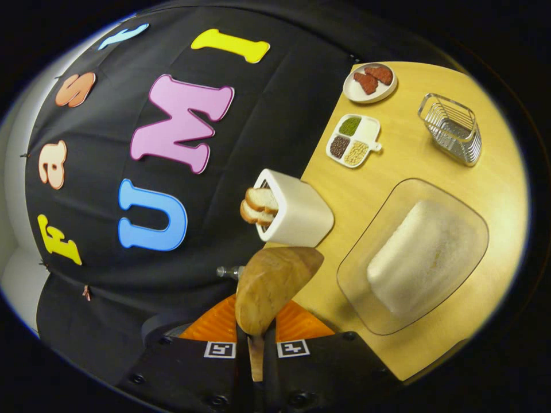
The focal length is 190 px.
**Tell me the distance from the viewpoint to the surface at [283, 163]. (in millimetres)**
Close to 671mm.

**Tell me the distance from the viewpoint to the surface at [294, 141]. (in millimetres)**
Close to 647mm.

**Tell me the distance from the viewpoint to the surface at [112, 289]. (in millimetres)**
Close to 542mm.

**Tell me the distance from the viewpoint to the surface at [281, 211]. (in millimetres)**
Close to 376mm.

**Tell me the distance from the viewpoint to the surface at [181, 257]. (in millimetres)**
Close to 699mm.

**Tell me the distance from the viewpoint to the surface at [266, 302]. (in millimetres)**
Close to 85mm.

